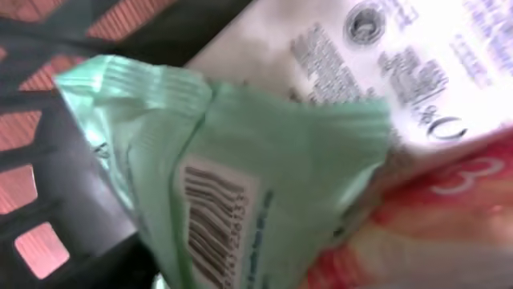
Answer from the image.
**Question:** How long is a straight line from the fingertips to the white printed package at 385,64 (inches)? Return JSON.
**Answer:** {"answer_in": 2.8}

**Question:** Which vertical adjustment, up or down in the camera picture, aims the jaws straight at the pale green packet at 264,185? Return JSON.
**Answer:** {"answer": "up"}

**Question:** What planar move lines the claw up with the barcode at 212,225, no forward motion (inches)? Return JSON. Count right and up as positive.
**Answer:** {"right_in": -0.4, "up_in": 1.1}

